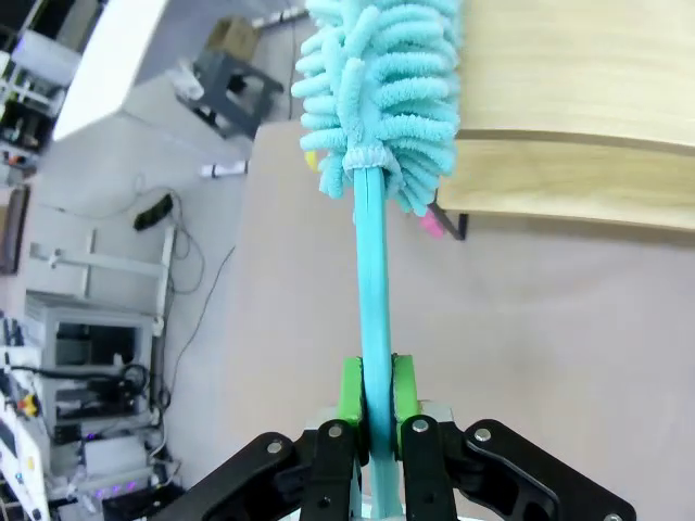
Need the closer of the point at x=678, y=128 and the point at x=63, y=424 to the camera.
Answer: Should be the point at x=678, y=128.
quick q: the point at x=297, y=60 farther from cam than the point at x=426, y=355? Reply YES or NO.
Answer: YES
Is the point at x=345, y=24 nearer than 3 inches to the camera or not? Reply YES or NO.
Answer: NO
